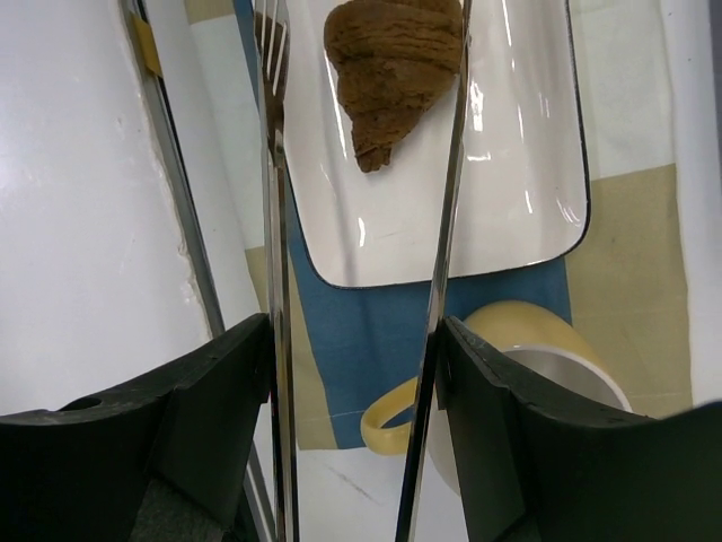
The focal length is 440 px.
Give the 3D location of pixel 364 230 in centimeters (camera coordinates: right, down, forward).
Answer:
(-0.3, -2.1, 25.2)

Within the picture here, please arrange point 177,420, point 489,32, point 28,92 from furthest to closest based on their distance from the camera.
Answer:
point 28,92 → point 489,32 → point 177,420

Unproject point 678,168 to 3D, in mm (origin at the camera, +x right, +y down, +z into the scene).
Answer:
(161, -52, 229)

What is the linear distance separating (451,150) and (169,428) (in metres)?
0.199

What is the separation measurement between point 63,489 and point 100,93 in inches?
12.25

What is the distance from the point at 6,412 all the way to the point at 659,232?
1.660 feet

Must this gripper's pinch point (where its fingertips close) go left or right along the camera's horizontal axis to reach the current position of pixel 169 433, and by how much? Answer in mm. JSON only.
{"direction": "left", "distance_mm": 30}

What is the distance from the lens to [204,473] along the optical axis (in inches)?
3.65

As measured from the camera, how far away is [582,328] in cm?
25.4

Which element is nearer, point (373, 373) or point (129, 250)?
point (373, 373)

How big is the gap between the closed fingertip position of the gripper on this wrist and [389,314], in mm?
129

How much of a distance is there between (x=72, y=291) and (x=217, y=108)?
0.602 feet

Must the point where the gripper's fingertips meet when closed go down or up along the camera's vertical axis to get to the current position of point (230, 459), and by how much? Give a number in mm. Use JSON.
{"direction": "down", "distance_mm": 28}

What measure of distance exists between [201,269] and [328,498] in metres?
0.191

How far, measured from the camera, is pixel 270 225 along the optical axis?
10.93 inches

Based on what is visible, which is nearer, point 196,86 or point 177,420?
point 177,420

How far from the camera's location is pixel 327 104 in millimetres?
244

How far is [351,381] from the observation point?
292mm

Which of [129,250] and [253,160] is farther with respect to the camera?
[129,250]

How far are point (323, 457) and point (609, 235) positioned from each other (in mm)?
239

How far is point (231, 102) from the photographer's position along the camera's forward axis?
0.271 meters

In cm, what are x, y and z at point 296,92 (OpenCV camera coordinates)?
(-4.1, -9.6, 24.2)

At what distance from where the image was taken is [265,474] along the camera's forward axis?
33.5 cm

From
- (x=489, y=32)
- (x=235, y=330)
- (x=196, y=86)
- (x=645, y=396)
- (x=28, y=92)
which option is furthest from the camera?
(x=28, y=92)

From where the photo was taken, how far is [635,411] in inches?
10.01

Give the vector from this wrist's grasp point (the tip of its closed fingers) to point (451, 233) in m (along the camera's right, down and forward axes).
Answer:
(0.050, -0.038, 0.091)

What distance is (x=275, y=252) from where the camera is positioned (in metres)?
0.281
